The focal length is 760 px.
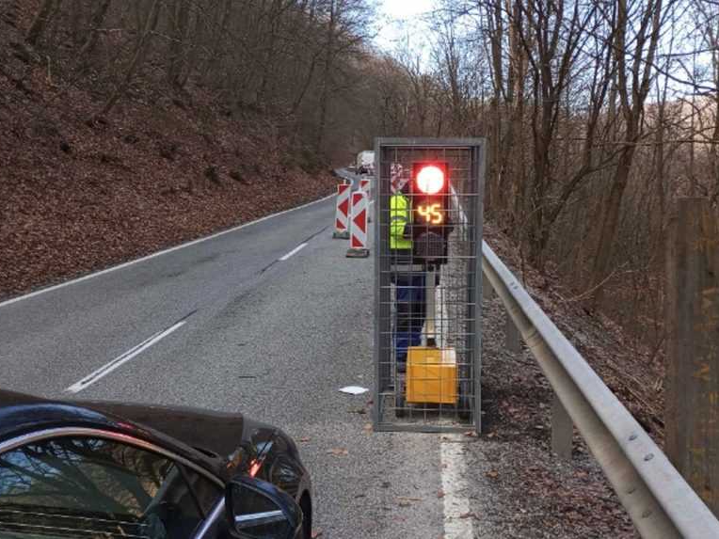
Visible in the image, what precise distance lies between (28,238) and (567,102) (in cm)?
1362

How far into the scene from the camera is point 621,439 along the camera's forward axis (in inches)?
130

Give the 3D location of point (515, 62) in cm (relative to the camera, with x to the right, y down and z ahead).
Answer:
(363, -482, 1757)

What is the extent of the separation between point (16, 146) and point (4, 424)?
18917mm

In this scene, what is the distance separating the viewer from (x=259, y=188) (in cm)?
3149

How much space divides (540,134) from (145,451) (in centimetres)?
1401

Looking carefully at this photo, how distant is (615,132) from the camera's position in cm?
1930

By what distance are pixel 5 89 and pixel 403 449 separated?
1943cm

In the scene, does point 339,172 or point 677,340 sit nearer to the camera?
point 677,340

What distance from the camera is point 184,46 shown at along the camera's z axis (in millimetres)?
33457

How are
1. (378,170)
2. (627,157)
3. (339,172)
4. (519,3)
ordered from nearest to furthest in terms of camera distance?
(378,170), (519,3), (627,157), (339,172)

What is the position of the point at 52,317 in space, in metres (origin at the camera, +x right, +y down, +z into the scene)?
(-4.07, 0.63, 10.00)

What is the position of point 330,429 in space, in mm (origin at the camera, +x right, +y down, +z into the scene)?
(-222, 1240, 5852)

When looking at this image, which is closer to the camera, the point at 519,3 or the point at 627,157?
the point at 519,3

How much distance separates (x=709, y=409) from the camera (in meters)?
2.83

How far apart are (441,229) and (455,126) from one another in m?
25.3

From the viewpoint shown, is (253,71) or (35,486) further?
(253,71)

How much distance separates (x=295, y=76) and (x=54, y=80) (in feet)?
101

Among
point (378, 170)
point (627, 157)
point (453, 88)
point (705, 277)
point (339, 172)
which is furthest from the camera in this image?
point (339, 172)

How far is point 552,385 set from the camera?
4677 mm

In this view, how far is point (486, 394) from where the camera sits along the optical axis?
21.0 ft

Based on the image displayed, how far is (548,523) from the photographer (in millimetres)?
4169

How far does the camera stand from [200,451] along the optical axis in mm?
2949
